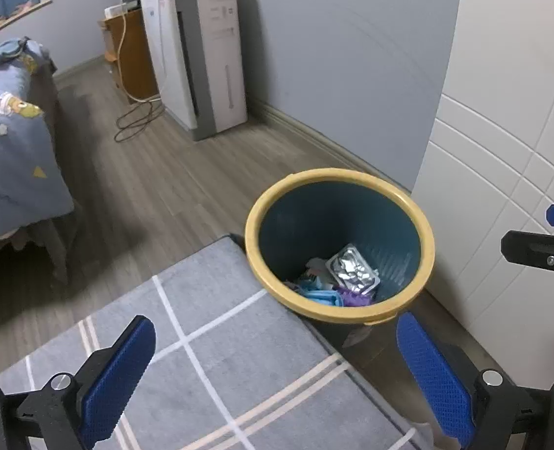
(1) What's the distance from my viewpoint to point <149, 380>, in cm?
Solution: Somewhere near 29.6 centimeters.
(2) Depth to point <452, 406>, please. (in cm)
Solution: It's 6.2 centimeters away.
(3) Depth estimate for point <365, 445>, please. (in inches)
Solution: 9.4 inches, roughly.
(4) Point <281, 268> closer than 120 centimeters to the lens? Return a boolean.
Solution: True
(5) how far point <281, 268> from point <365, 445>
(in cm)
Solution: It comes to 34.8 centimeters.
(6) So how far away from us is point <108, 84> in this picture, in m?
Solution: Around 1.707 meters.
